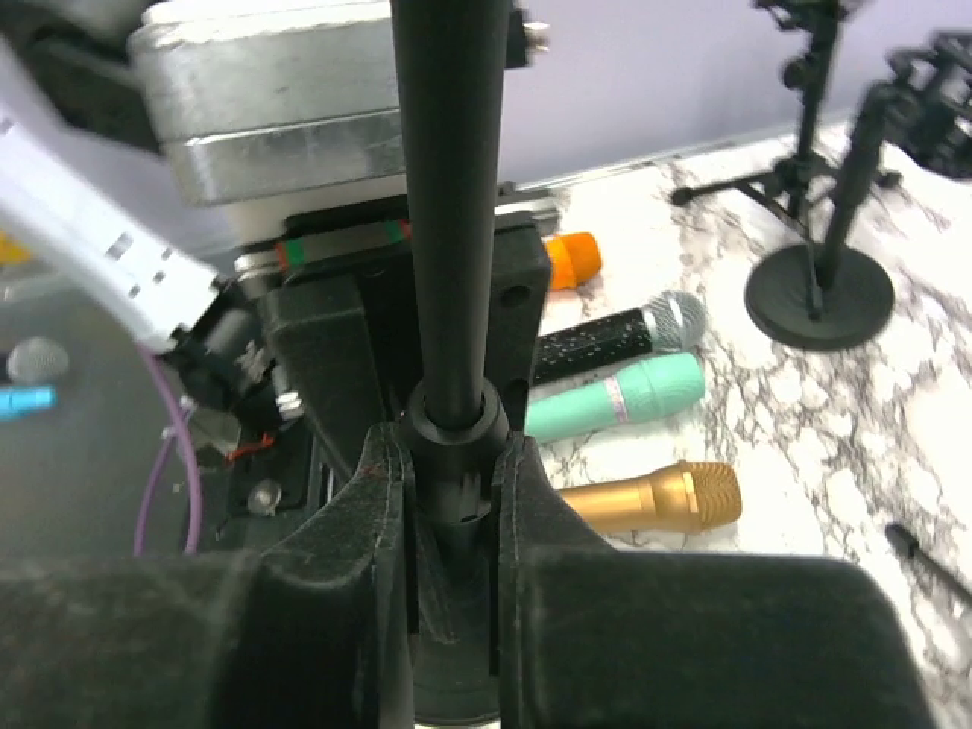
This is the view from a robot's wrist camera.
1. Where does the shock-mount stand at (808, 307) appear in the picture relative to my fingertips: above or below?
Above.
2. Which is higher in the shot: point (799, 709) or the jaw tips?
The jaw tips.
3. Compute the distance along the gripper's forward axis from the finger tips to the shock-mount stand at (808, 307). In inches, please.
9.9 inches.
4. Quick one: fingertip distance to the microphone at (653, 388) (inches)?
12.3 inches.
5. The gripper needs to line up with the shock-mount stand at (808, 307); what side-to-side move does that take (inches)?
Right by 10.1 inches.
